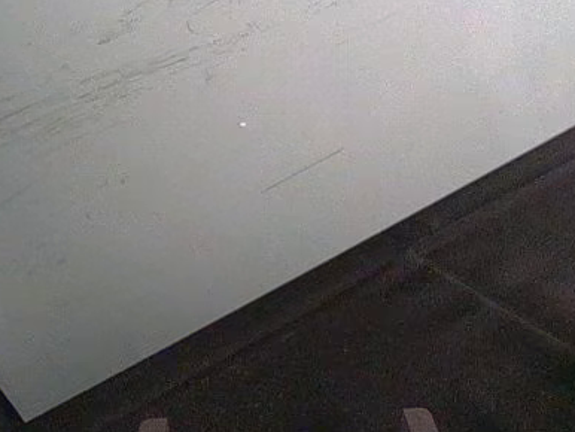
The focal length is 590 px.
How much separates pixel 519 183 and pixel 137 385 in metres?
0.317

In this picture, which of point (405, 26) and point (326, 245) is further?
point (326, 245)

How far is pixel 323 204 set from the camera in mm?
798

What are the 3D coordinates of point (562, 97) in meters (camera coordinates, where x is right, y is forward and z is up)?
(0.414, 0.894, 0.179)

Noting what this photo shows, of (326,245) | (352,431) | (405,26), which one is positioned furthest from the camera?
(326,245)

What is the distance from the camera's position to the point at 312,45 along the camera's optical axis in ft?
2.358

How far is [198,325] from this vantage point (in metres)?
0.781

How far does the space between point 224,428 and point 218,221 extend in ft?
1.382

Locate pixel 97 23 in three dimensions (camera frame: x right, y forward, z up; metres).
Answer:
(-0.205, 0.620, 0.208)

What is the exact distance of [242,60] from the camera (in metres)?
0.692

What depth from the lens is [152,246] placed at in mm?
725

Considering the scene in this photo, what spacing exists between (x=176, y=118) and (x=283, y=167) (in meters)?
0.154

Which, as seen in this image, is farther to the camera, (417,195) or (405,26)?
(417,195)

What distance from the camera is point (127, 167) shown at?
0.682m

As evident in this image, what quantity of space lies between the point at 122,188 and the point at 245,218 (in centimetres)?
16.1

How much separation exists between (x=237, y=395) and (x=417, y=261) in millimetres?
154

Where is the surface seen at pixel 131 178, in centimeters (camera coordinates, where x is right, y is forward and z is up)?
(-18.4, 68.7, 4.5)

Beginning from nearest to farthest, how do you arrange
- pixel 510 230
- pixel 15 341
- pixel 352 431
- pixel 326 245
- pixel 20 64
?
pixel 352 431 < pixel 510 230 < pixel 20 64 < pixel 15 341 < pixel 326 245

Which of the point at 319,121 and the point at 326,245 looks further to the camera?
the point at 326,245

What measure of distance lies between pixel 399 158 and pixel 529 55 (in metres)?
0.244

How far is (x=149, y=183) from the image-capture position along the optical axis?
2.291 ft

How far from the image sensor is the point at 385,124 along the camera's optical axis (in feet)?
2.601

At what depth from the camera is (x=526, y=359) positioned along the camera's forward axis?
0.316m
